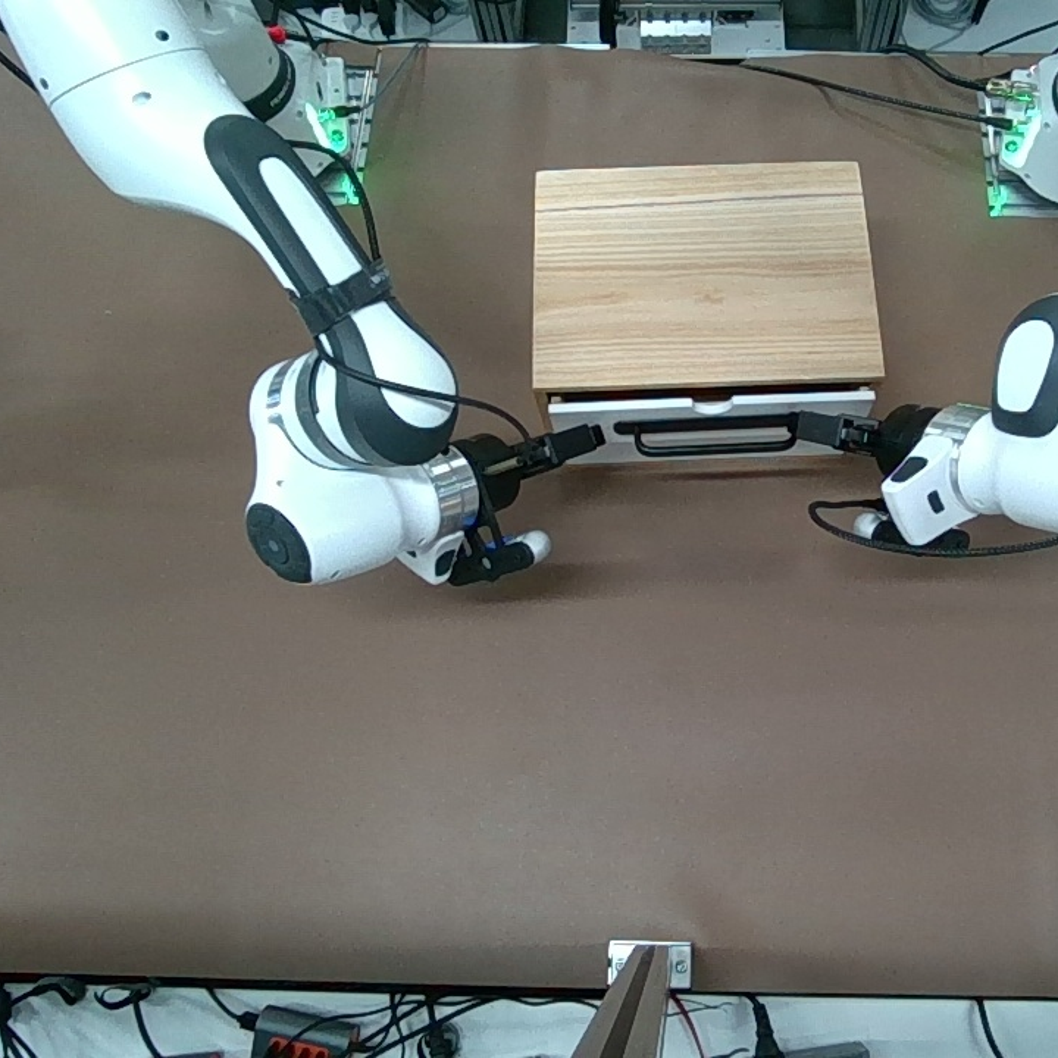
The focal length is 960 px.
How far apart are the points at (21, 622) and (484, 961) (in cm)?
64.8
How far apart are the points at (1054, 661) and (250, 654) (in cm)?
89.6
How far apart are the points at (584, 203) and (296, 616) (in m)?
0.557
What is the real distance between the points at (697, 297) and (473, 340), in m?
0.359
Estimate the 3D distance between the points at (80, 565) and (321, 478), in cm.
56.0
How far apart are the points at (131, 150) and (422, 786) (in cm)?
66.6
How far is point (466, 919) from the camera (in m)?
0.983
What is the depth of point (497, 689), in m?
1.062
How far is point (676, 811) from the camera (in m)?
1.018
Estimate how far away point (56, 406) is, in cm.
117.3
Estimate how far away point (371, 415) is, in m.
0.668
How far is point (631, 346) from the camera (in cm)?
95.4
